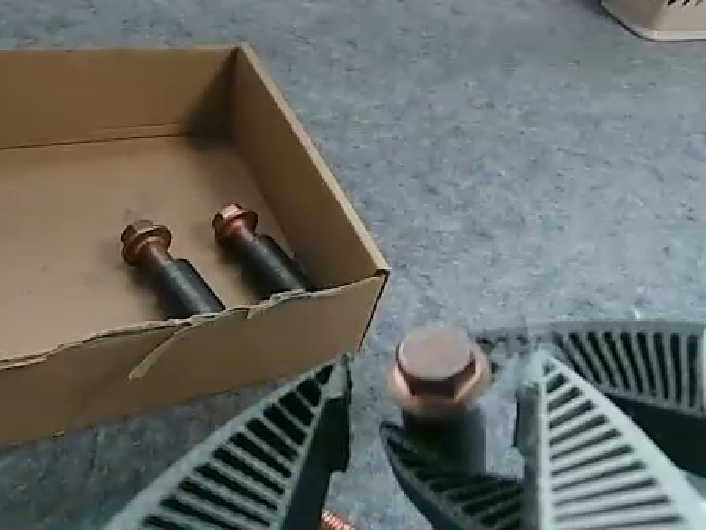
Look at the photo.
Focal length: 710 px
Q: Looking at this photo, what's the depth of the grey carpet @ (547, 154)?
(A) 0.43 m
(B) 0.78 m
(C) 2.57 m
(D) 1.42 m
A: A
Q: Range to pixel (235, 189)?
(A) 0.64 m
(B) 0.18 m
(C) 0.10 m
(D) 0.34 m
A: D
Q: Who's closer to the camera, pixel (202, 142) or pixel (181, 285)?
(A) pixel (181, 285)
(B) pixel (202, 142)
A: A
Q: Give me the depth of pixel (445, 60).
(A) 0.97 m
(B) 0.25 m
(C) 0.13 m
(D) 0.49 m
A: D
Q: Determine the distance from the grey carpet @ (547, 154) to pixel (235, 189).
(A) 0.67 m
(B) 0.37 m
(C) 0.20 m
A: C
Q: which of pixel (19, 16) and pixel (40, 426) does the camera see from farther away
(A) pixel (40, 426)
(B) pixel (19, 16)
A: B
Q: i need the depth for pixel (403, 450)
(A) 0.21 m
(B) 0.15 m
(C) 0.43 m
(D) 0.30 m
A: B
